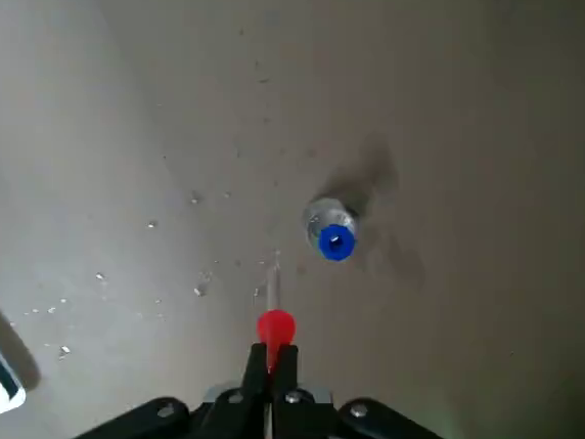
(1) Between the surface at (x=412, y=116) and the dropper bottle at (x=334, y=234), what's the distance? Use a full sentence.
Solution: Between the surface at (x=412, y=116) and the dropper bottle at (x=334, y=234), the distance is 0.186 m.
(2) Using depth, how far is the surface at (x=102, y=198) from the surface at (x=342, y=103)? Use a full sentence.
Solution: The real-world distance between the surface at (x=102, y=198) and the surface at (x=342, y=103) is approximately 0.298 m.
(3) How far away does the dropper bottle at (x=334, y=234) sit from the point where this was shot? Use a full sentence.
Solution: Seen from the camera, the dropper bottle at (x=334, y=234) lies at a depth of 0.383 m.
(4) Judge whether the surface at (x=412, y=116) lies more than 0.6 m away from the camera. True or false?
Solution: false
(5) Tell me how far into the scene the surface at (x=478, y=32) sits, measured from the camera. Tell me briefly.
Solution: The surface at (x=478, y=32) is at a depth of 0.443 m.
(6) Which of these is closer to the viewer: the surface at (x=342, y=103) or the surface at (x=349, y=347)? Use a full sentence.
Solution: Out of the surface at (x=342, y=103) and the surface at (x=349, y=347), closest to the camera is the surface at (x=342, y=103).
